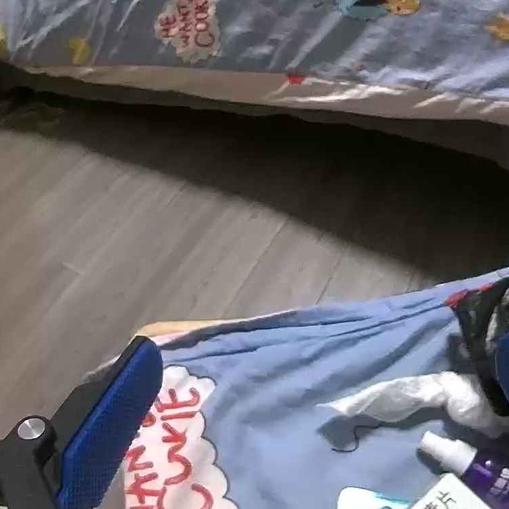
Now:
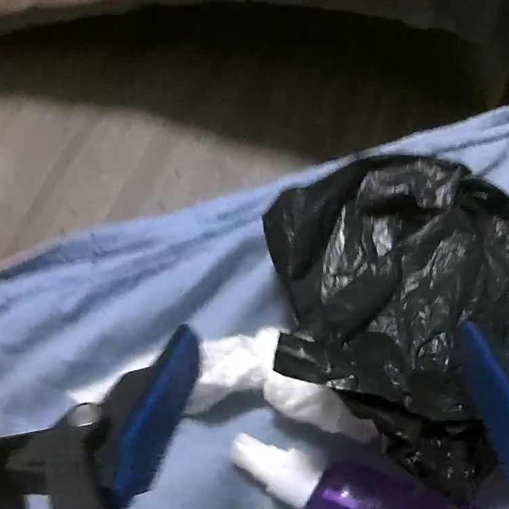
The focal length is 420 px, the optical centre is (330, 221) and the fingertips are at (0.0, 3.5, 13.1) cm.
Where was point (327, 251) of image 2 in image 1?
[488, 328]
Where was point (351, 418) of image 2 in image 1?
[497, 417]
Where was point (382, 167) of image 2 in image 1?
out of view
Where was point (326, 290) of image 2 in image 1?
[488, 349]
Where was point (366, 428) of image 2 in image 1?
[502, 425]
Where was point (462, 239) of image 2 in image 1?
out of view
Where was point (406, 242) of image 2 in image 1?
out of view
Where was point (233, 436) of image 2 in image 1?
[421, 434]
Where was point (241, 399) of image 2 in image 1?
[426, 413]
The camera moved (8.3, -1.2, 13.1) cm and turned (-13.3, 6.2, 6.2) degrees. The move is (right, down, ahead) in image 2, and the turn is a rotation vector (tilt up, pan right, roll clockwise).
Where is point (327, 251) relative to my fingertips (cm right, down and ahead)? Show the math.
Same point in image 1: (488, 328)
Lens distortion: too large to triangulate
Estimated depth ≈ 15.1 cm
Right of the camera = (x - centre x) * depth / focal length = (327 - 330) * 15.1 / 420 = -0.1 cm
Down from the camera = (y - centre y) * depth / focal length = (251 - 221) * 15.1 / 420 = 1.1 cm
From the fingertips = (right, down, depth) - fingertips = (-0.1, 1.1, 15.1) - (0.0, 3.5, 13.1) = (-0.1, -2.4, 2.0) cm
Would closing now pinch that exact spot? no
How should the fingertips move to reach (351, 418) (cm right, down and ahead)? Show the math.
Same point in image 1: (497, 417)
Lens distortion: too large to triangulate
Estimated depth ≈ 14.5 cm
Right of the camera ≈ 0.8 cm
Down from the camera ≈ 7.4 cm
From the fingertips = (right, down, depth) - fingertips = (0.8, 7.4, 14.5) - (0.0, 3.5, 13.1) = (0.8, 3.9, 1.4) cm
Would closing now pinch that exact spot? no
